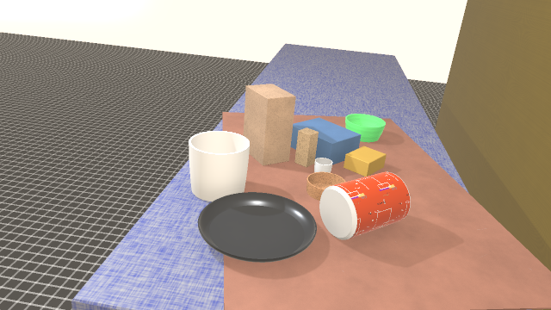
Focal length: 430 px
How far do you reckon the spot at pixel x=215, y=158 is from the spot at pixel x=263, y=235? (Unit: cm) Approximately 13 cm
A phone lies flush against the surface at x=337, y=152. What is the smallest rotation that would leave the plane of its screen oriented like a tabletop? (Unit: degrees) Approximately 90°
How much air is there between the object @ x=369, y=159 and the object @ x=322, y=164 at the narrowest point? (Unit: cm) Approximately 4 cm
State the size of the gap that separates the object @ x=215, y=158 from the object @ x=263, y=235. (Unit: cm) Approximately 1 cm
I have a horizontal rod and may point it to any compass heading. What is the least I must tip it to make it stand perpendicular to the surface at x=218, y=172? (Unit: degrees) Approximately 2°
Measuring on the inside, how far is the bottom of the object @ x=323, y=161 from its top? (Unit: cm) Approximately 2 cm
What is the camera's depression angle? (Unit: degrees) Approximately 24°
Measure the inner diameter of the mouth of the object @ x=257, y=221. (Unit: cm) Approximately 15 cm
